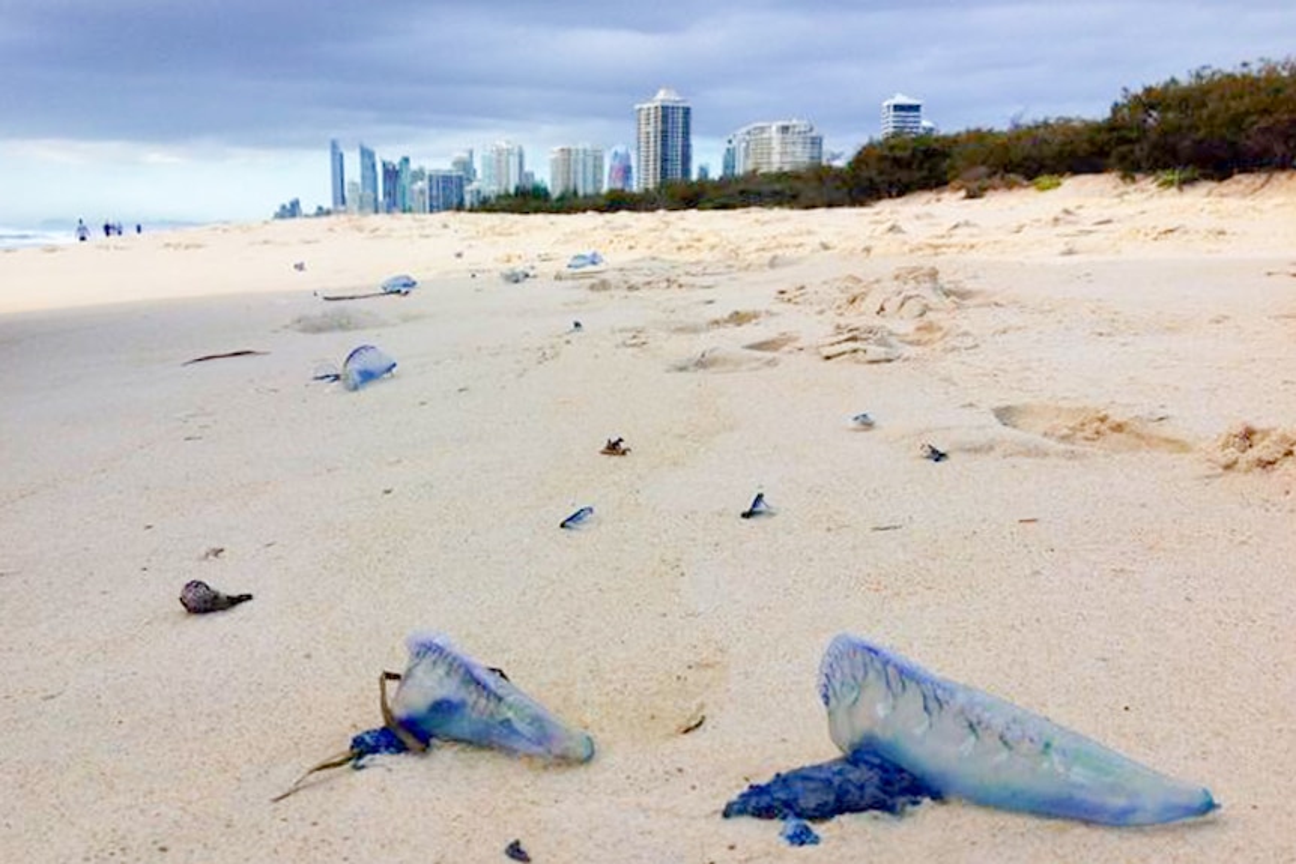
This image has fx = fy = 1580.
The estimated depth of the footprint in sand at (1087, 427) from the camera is 1.264 m.
